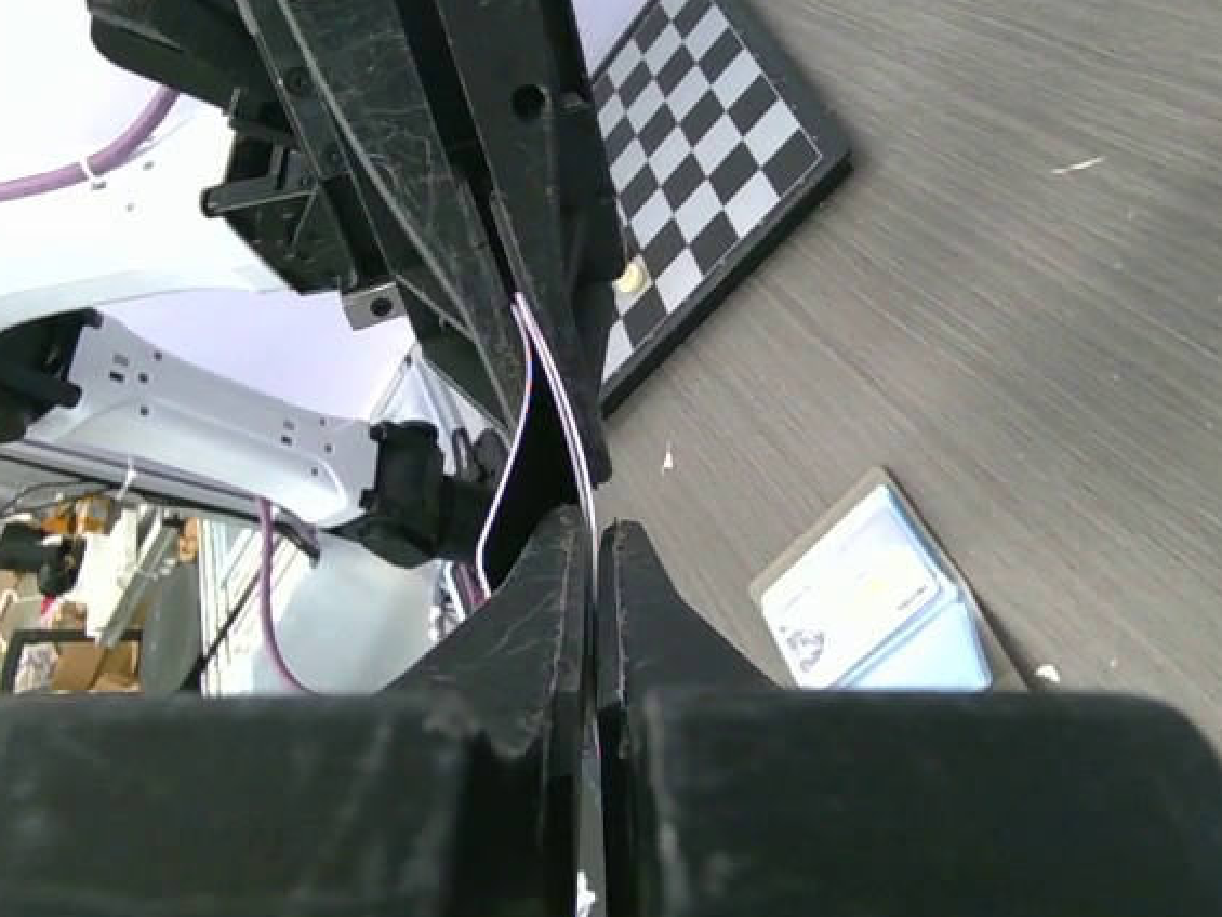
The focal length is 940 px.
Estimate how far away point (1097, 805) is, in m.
0.03
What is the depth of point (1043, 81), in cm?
48.3
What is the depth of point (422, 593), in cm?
79.8
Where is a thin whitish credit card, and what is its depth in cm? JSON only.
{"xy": [857, 585], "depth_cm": 46.4}
